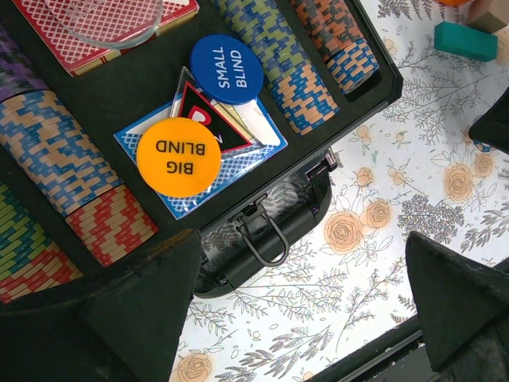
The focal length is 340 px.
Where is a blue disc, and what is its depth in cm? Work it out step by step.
Location: (227, 73)
Edges: (191, 52), (261, 87)
Span in the image = √((261 − 191)² + (87 − 52)²) = 78 px
Actual span ≈ 4.8 cm
Depth = focal length × actual span ÷ span in the image = 340 × 4.8 ÷ 78 = 20.9 cm
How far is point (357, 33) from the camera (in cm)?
25.3
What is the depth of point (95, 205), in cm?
19.7
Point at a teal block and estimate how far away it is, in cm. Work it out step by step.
Location: (464, 41)
Edges: (462, 55), (469, 28)
Span in the image = √((469 − 462)² + (55 − 28)²) = 28 px
Actual span ≈ 3.0 cm
Depth = focal length × actual span ÷ span in the image = 340 × 3.0 ÷ 28 = 36.4 cm
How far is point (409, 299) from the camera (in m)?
0.35
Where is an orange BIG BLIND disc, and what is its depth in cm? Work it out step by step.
Location: (178, 146)
Edges: (137, 157), (220, 157)
Span in the image = 220 − 137 = 83 px
Actual span ≈ 4.8 cm
Depth = focal length × actual span ÷ span in the image = 340 × 4.8 ÷ 83 = 19.7 cm
